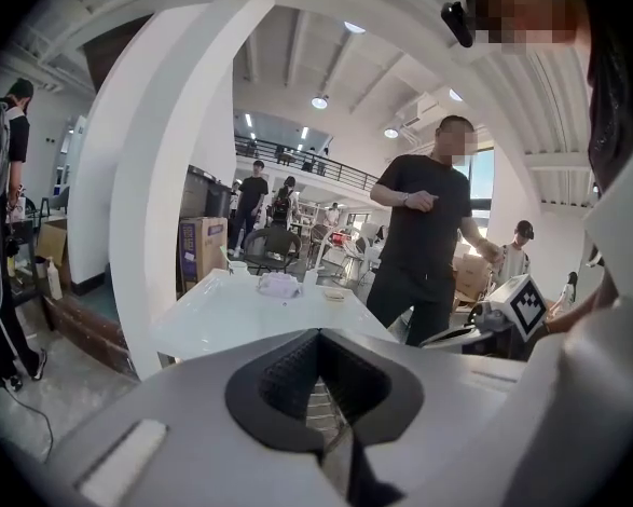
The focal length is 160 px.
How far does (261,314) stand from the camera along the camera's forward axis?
1.629ft

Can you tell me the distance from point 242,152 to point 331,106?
383.8cm

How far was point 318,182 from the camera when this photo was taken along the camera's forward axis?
6292 millimetres

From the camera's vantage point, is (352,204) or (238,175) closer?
(238,175)

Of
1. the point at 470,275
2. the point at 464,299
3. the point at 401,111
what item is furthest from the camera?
the point at 401,111

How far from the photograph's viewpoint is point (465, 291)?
2575mm

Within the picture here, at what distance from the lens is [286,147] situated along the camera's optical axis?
5.824 m

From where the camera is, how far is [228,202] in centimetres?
189.6

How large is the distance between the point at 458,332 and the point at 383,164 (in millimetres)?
7711

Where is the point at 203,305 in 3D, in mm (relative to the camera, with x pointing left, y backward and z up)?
(348, -433, -161)

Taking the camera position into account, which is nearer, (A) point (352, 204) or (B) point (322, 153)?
(B) point (322, 153)

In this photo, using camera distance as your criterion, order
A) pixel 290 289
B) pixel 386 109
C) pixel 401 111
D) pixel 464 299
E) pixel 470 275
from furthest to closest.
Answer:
pixel 386 109
pixel 401 111
pixel 470 275
pixel 464 299
pixel 290 289

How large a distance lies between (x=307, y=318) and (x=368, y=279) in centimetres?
245.9

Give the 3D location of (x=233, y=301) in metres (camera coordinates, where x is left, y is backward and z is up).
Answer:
(0.285, -0.515, -0.165)

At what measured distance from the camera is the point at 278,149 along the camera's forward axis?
5.878 metres

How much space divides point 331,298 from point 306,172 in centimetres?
640.6

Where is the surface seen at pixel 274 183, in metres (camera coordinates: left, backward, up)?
(1.649, -5.966, 2.714)

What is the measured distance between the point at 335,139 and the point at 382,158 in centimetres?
214.5

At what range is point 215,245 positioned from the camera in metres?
1.205

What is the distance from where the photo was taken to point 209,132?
1965mm

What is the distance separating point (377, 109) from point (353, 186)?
3253mm

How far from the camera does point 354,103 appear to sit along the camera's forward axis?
463.3cm

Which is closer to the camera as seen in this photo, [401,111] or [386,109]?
[401,111]
